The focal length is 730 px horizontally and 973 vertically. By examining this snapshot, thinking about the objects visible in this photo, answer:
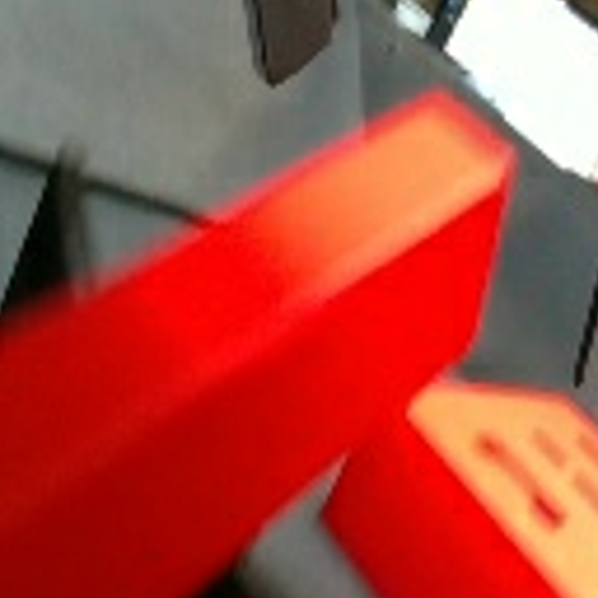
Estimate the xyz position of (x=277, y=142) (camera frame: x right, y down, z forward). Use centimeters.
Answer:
(-1.3, -8.3, 52.7)

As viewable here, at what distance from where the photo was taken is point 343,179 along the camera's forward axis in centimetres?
13.1

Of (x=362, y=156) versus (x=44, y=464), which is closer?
(x=44, y=464)

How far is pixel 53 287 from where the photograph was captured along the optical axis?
163mm

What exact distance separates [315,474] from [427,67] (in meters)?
0.53

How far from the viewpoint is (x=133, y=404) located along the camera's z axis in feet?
0.33

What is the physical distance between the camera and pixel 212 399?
10.5 cm

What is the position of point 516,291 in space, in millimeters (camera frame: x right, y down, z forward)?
(167, -4, 543)

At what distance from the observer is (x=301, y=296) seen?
11.5 centimetres

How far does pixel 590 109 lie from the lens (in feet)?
6.41

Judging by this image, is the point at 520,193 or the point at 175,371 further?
the point at 520,193

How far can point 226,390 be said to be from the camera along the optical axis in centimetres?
10.7

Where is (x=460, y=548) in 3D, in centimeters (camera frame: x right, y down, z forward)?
(5.6, 6.5, 24.5)

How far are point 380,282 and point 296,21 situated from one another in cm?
6.0

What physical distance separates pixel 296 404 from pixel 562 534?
0.18 m

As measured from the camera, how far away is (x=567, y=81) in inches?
79.09

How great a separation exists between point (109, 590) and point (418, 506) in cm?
16.5

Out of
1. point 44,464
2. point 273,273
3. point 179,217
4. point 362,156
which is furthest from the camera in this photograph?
point 179,217

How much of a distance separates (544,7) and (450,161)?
217.8 centimetres

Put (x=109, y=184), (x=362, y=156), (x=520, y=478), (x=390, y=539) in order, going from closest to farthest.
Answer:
(x=362, y=156) → (x=390, y=539) → (x=520, y=478) → (x=109, y=184)

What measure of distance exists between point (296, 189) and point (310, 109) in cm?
45.3

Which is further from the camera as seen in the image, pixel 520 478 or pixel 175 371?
pixel 520 478

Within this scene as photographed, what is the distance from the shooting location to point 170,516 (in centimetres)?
11.0
